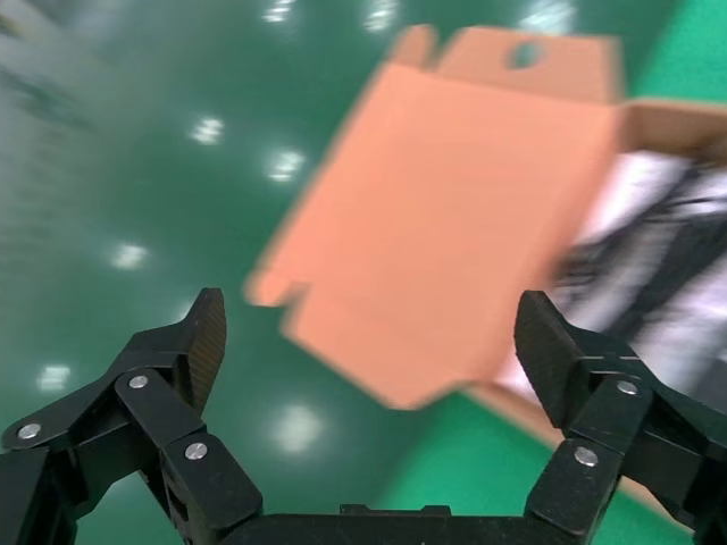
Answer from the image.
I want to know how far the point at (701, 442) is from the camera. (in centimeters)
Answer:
10.0 centimeters.
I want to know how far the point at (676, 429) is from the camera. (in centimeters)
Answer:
10.7 centimeters.
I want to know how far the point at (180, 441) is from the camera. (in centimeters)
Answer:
8.7 centimeters.
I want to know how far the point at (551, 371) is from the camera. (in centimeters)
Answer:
13.7 centimeters.
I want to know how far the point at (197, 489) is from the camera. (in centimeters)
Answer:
7.7 centimeters.
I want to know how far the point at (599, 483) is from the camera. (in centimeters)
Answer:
8.2 centimeters.
